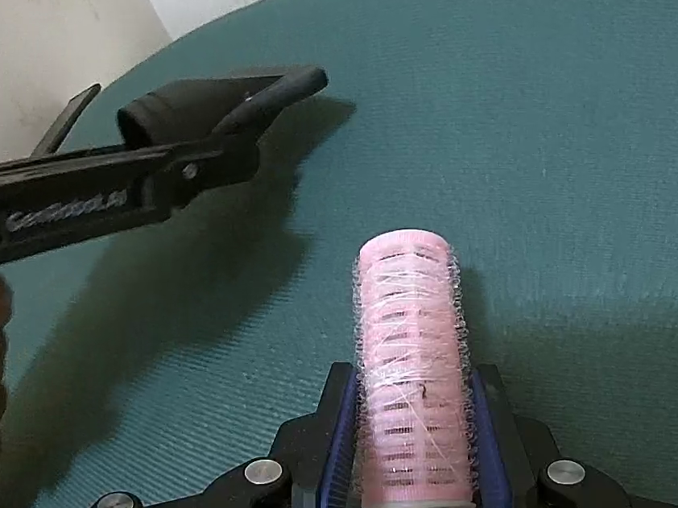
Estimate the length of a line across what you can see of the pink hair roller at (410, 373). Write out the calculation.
Physical span ≈ 2.4 cm
Endpoints: (361, 375), (467, 371)
Span in the image = √((467 − 361)² + (375 − 371)²) = 106 px
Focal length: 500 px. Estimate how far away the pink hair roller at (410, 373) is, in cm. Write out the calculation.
Distance from the camera = focal length × physical span / span in the image = 500 × 2.4 / 106 = 11.3 cm
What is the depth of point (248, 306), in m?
0.186
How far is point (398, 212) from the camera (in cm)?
18.6
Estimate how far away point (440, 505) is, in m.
0.094
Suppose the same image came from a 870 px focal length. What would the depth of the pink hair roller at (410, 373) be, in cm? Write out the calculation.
Distance from the camera = focal length × physical span / span in the image = 870 × 2.4 / 106 = 19.7 cm
